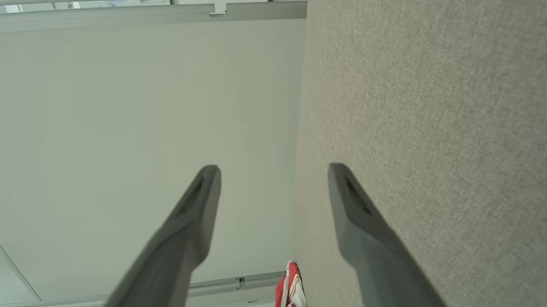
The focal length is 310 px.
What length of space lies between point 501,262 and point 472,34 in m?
0.108

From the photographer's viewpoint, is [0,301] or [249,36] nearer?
[249,36]

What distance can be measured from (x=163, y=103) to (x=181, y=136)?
107 mm

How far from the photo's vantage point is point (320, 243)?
41.2 centimetres

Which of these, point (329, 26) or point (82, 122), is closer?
point (329, 26)

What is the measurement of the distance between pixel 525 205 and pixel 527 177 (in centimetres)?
1.2

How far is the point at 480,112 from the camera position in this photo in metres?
0.145

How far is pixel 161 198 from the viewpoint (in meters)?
0.951

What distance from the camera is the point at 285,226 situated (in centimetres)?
111.6

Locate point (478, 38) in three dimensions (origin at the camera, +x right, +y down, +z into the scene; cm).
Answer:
(9.3, -5.2, 14.0)

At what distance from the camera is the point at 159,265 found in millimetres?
74

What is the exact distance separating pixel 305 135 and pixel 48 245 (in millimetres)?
982

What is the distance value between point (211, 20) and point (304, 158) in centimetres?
44.2

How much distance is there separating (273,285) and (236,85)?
794 millimetres

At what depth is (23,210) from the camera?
879 mm

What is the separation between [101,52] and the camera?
2.319ft

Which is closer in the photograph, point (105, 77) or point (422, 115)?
point (422, 115)

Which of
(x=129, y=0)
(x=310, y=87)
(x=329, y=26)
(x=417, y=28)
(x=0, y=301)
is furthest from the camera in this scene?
(x=0, y=301)

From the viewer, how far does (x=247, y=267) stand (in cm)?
120.3

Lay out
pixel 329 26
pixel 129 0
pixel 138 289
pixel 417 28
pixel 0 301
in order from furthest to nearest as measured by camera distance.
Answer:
pixel 0 301, pixel 129 0, pixel 329 26, pixel 417 28, pixel 138 289

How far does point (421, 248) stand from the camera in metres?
0.200

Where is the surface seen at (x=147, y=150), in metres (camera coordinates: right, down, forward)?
(-0.352, -0.010, 0.859)

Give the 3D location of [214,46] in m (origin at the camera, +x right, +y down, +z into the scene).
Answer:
(-0.142, -0.259, 0.743)
